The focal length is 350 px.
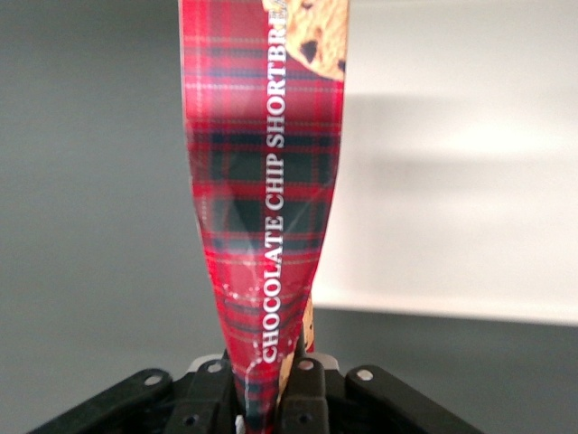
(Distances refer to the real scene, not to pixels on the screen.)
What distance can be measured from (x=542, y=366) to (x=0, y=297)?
25.47 inches

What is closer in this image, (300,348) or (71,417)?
(71,417)

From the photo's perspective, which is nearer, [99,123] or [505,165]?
[505,165]

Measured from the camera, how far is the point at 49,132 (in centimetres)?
38.4

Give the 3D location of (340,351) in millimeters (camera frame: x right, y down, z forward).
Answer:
(56, 147, 396)

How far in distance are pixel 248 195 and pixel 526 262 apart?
347 mm

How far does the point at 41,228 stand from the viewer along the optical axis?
41.6 centimetres

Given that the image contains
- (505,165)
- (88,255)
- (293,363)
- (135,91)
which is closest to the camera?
(293,363)

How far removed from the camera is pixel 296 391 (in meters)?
0.100

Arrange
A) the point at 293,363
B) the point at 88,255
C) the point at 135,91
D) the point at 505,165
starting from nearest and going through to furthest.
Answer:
the point at 293,363, the point at 505,165, the point at 135,91, the point at 88,255

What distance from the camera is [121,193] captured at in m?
0.390

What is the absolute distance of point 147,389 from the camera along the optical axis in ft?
0.341

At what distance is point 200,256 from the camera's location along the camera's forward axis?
39.1 cm

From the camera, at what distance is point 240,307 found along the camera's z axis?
92mm

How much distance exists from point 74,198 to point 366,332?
0.363m

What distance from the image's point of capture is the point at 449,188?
325mm

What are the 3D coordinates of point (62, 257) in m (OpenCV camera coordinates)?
(-0.277, 0.043, 0.421)

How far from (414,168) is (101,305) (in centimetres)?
39.5

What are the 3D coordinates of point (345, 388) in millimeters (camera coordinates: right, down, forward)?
(17, 53, 110)

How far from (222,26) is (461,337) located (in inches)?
15.40

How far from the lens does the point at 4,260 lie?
0.436 m

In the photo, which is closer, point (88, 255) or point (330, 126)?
point (330, 126)
